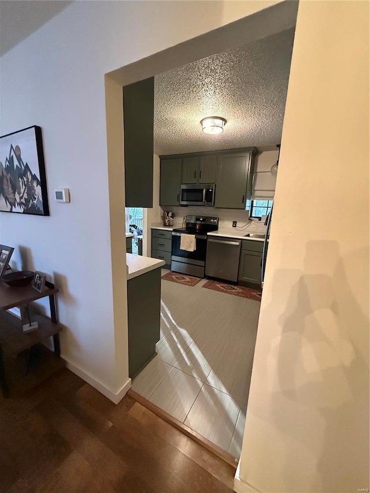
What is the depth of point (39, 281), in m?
1.426
